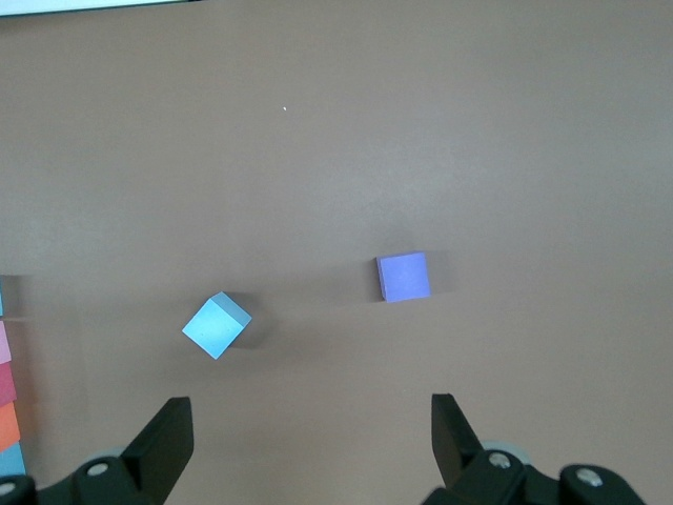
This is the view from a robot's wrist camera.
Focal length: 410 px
[INFO] end effector to the purple cube near <403, 273> axial (m): 0.375
[INFO] the light-blue cube near <221, 320> ahead of fingertips along the approach axis (m): 0.375
[INFO] the light-blue cube near <221, 320> lateral offset from jaws (m): left 0.143
[INFO] the purple cube near <403, 273> offset left or right of the jaws (m): right 0.099
